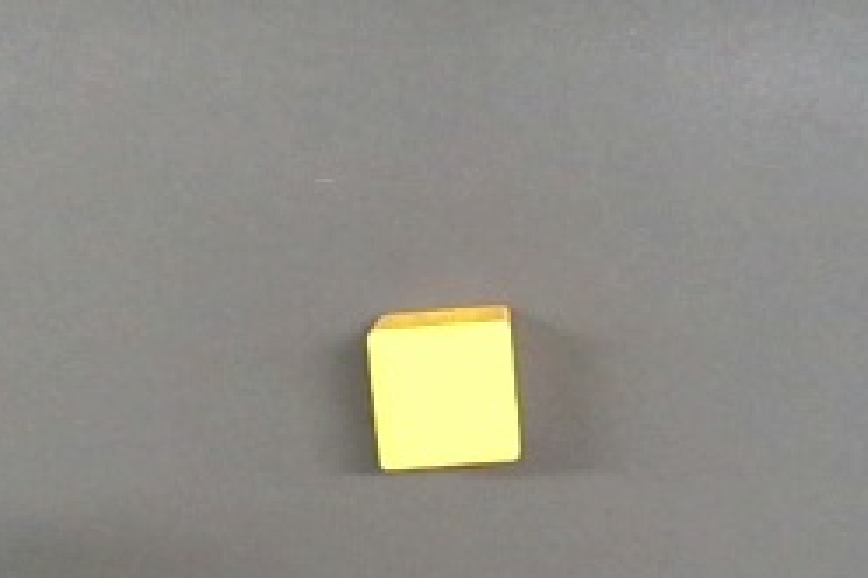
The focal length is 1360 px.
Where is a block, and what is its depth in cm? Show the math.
Pixel: (446, 369)
Edge pixels: (437, 309), (451, 466)
Size in pixels = sqrt((451 - 437)**2 + (466 - 309)**2) = 158 px
Physical size ~ 5.6 cm
Depth = focal length * physical size / size in pixels = 1360 * 5.6 / 158 = 48.2 cm
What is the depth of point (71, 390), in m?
0.533
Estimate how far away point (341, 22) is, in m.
0.496
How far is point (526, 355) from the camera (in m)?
0.519
